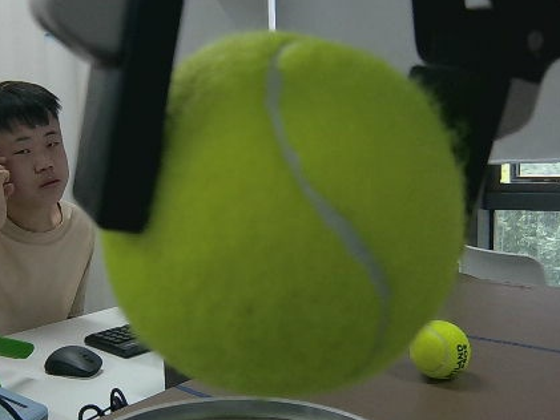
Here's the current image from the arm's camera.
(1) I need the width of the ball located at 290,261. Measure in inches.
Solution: 2.7 inches
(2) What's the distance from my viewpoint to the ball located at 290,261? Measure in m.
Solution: 0.121 meters
